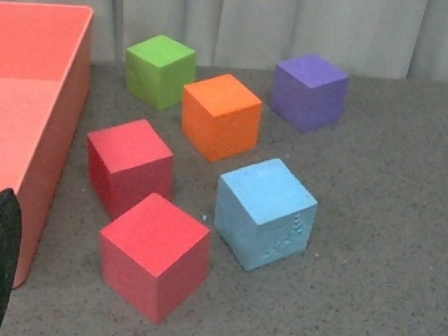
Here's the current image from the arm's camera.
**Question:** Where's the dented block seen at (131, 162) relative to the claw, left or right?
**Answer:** Easy: left.

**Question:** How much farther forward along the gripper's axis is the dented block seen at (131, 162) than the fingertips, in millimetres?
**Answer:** Around 293 mm to go.

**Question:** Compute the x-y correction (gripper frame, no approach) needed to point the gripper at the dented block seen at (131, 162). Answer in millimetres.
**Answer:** Move 58 mm to the left and 196 mm down.

